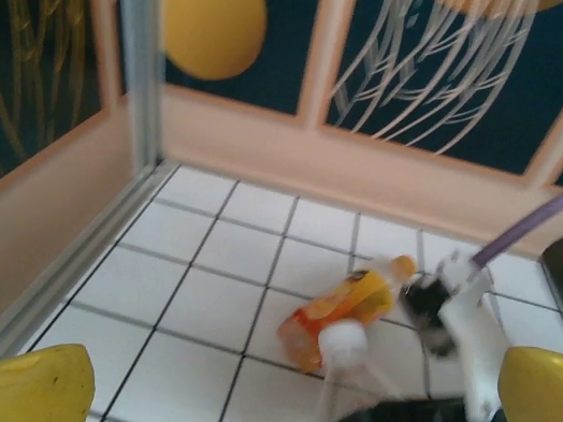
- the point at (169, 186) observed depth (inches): 25.6
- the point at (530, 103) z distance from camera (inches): 22.0
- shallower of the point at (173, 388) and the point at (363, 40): point at (173, 388)
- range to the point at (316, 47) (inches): 22.9
